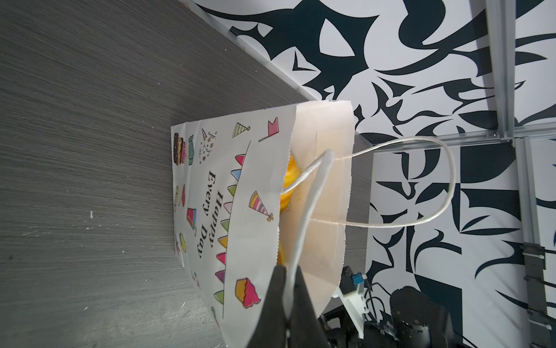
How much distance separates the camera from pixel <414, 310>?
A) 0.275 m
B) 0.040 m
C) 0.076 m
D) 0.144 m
A)
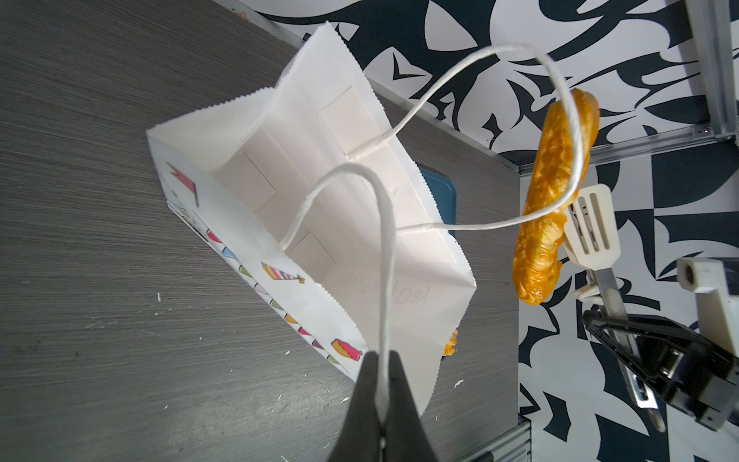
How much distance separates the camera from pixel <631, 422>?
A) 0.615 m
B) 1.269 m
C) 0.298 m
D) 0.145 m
A)
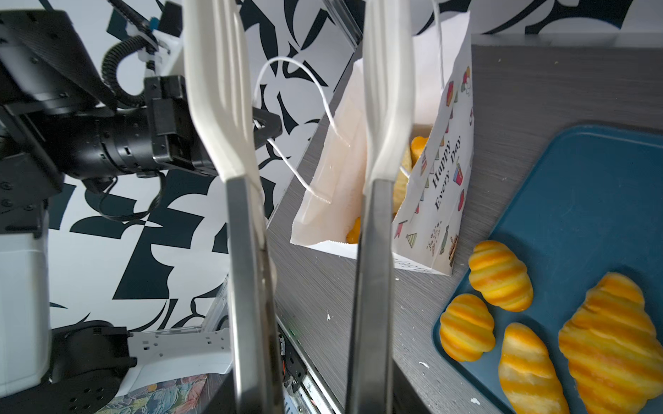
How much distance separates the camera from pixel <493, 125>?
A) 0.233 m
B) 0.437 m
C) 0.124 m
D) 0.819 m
B)
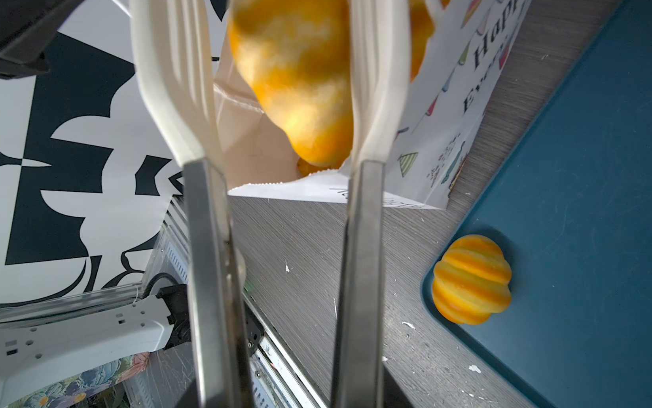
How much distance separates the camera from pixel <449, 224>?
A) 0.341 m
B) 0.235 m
A)
